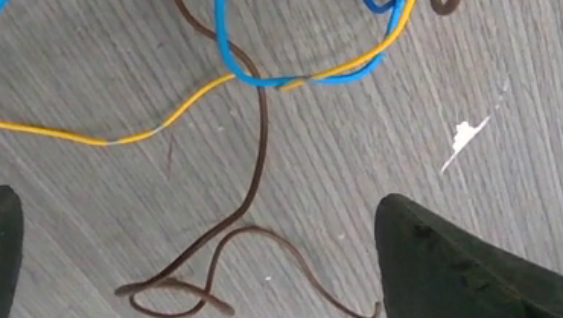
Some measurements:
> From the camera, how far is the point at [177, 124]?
7.6 inches
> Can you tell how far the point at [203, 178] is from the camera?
8.1 inches
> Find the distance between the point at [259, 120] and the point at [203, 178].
1.0 inches
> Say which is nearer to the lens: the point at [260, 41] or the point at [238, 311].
The point at [260, 41]
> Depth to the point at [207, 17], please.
6.9 inches
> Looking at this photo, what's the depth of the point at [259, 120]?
7.8 inches
